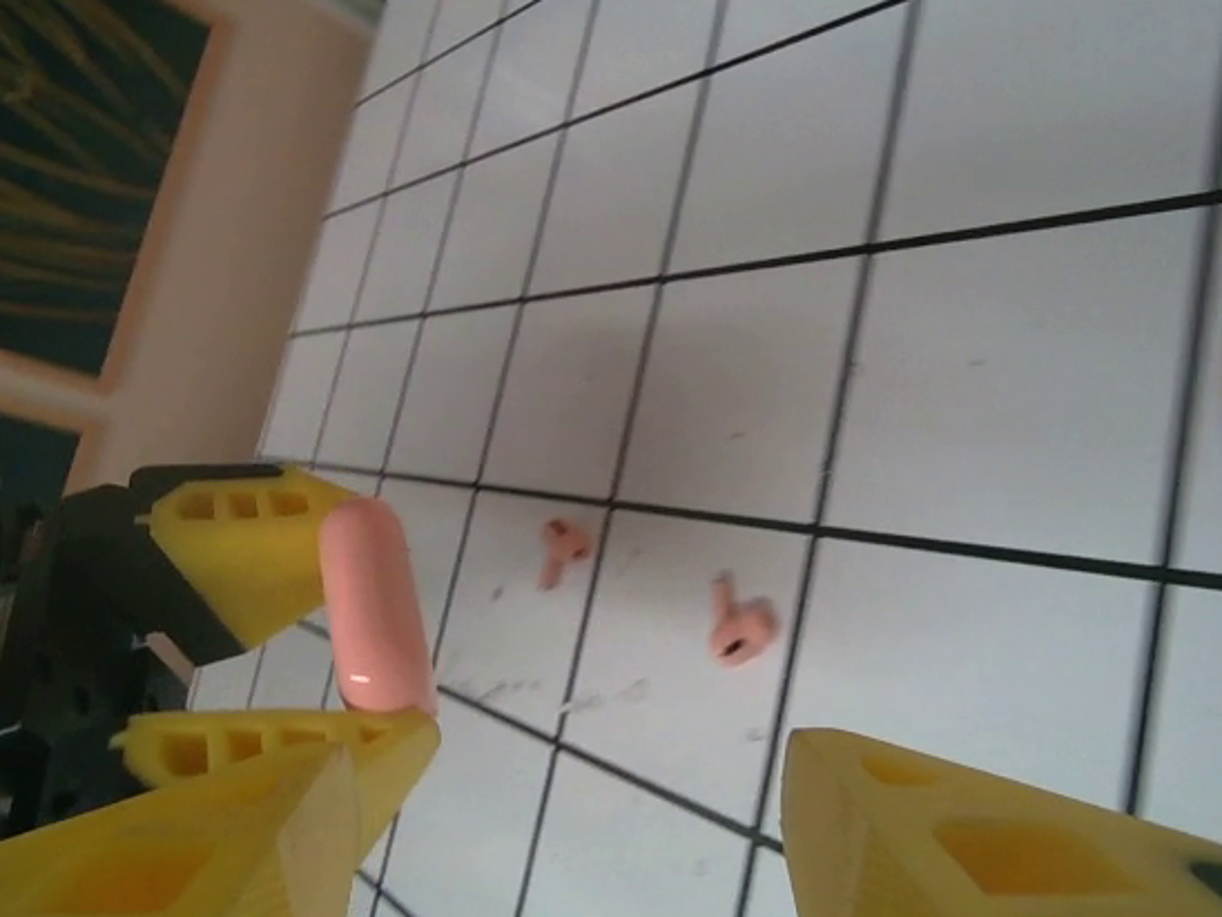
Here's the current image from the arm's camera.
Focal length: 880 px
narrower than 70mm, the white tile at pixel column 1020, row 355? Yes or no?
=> No
